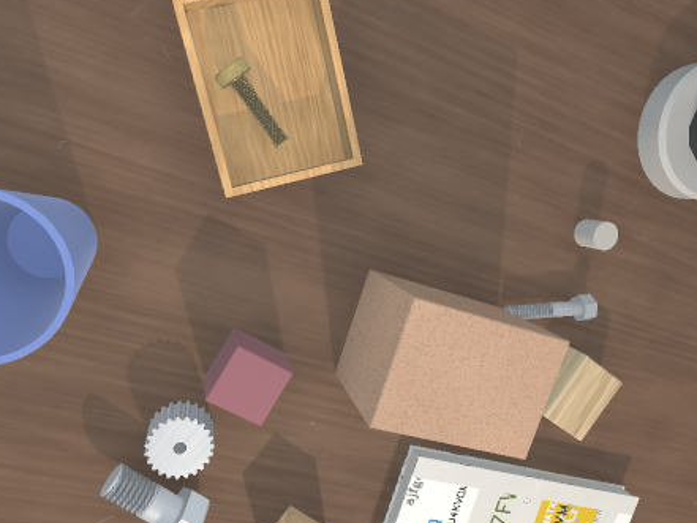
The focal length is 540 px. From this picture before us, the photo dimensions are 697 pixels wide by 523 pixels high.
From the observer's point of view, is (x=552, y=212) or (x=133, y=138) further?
(x=552, y=212)

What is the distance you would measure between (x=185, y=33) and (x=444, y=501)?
32.2 cm

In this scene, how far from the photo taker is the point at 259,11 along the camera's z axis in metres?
0.29

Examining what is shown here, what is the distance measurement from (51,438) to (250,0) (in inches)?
10.48

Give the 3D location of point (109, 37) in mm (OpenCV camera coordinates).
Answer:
(-123, -115, 276)

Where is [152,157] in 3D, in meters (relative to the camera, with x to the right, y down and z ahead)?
(-0.106, -0.056, 0.291)

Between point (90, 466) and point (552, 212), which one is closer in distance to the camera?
point (90, 466)

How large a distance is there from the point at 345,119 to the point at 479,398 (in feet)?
0.54

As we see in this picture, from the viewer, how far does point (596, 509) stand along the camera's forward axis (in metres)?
0.40

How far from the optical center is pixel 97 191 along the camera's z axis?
287 millimetres

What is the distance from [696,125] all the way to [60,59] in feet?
1.22

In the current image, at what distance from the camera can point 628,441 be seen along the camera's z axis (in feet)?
1.35

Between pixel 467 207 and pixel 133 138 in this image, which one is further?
pixel 467 207

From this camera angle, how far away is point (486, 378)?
0.28 m

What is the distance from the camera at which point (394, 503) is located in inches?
14.40

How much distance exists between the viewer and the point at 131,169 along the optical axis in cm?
28.9

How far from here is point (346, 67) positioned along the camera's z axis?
0.31 m
